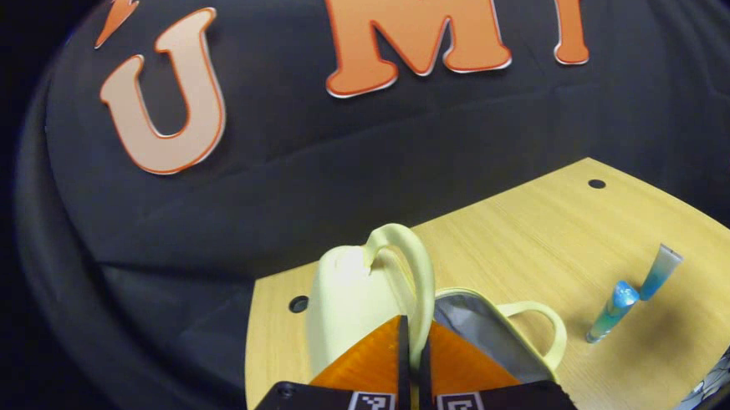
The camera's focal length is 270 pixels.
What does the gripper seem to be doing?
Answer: It seems to be opening or handling a pale yellow bag by its handle.
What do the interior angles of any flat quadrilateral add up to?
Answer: They add up to 360 degrees.
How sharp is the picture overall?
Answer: Slightly soft and grainy
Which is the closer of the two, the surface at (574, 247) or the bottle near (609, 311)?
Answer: bottle near (609, 311)
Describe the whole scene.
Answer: A gripper with orange fingers is at a pale yellow bag with looped handles on a light wooden table. Two small blue toiletry-like containers are to the right of the bag. Behind the table hangs a dark cloth with large orange and peach letters on it.
